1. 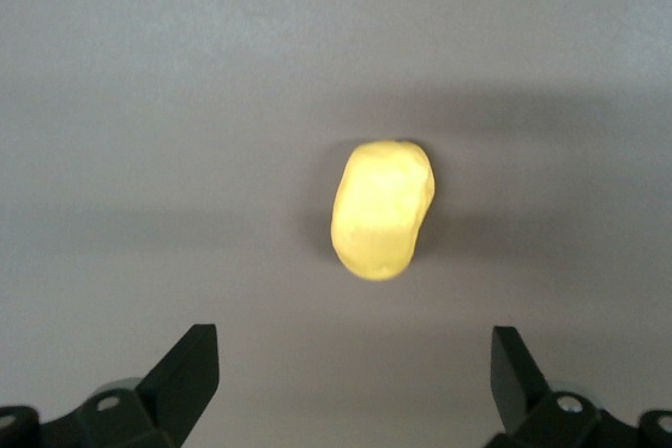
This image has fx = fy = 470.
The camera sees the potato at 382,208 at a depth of 275mm.
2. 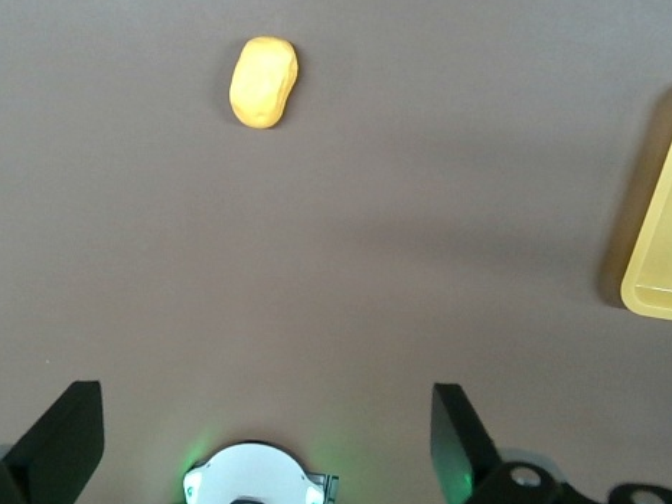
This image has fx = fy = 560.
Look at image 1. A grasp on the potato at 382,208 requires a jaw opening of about 56mm.
